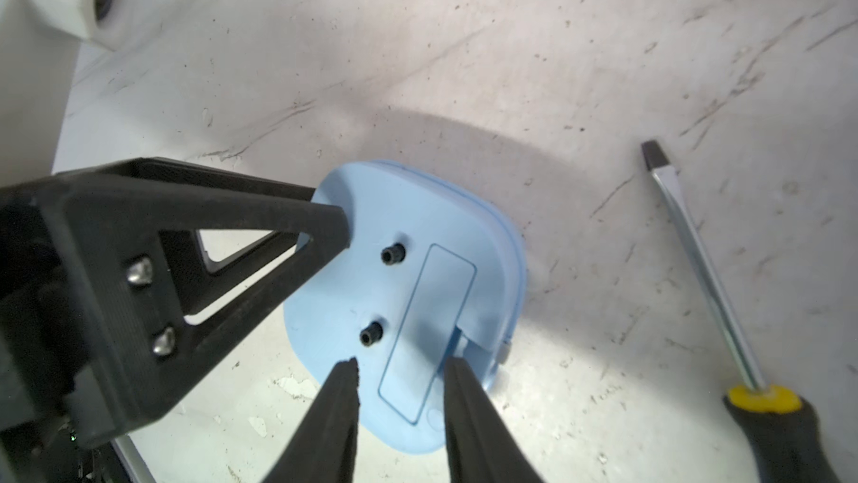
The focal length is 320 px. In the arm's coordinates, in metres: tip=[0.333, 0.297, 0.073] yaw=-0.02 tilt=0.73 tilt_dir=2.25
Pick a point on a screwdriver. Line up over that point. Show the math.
Screwdriver: pixel (774, 416)
Where the gripper would land: (423, 356)
Gap right in the picture ~ 0.092 m
Gap up in the picture ~ -0.005 m
Picture right, in the arm's axes = (cos(yaw), sin(yaw)) = (cos(-0.02), sin(-0.02)) = (1.000, -0.020)
Picture up, in the arm's axes = (-sin(yaw), cos(yaw)) = (0.020, 1.000)
Move = gap right * picture right + gap up * picture up = 0.092 * (1.000, -0.020) + (-0.005) * (0.020, 1.000) = (0.092, -0.007) m
Target = tip + move = (0.333, 0.297) + (0.092, -0.007) = (0.425, 0.290) m
Length of the move = sqrt(0.092**2 + (-0.007)**2) = 0.092 m
Lined up before the move (within 0.02 m)? 0.092 >= 0.02, so no
